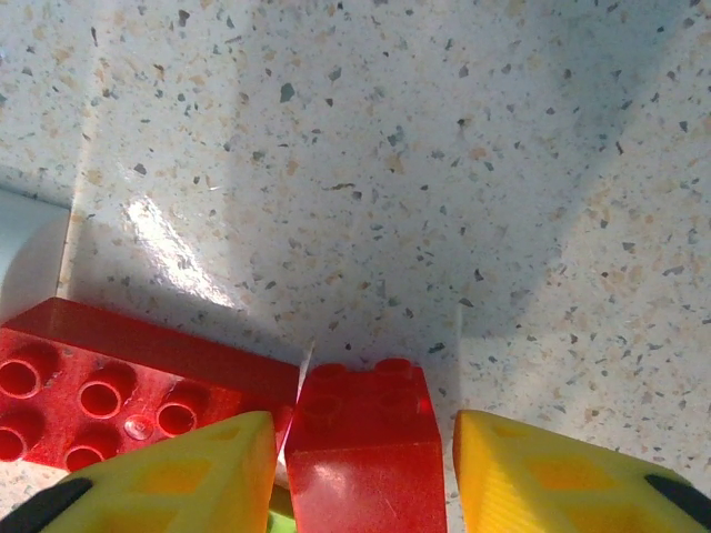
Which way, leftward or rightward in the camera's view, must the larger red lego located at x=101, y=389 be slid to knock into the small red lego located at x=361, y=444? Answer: rightward
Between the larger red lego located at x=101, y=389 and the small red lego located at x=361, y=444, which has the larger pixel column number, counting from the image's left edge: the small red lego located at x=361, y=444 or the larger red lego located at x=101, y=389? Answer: the small red lego
